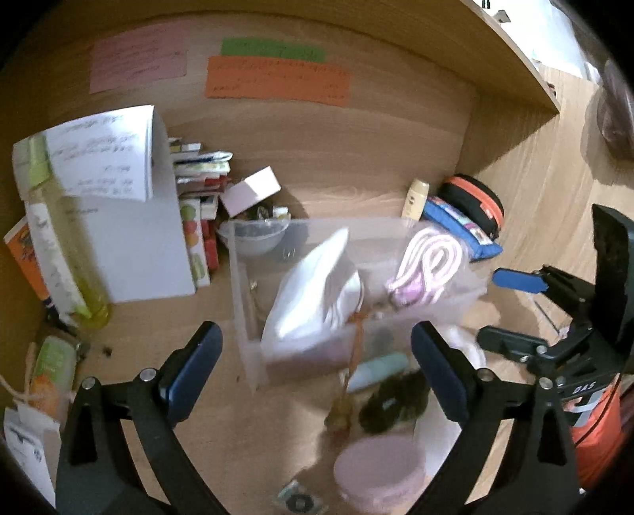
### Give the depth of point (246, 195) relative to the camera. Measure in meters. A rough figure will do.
about 0.28 meters

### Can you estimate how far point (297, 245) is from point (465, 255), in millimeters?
about 207 millimeters

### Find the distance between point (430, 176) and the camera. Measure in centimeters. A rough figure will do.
about 47 centimeters

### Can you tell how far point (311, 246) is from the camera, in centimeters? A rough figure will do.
about 32 centimeters

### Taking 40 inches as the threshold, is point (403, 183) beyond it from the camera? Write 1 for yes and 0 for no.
0

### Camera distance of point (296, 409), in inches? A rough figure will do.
about 7 inches

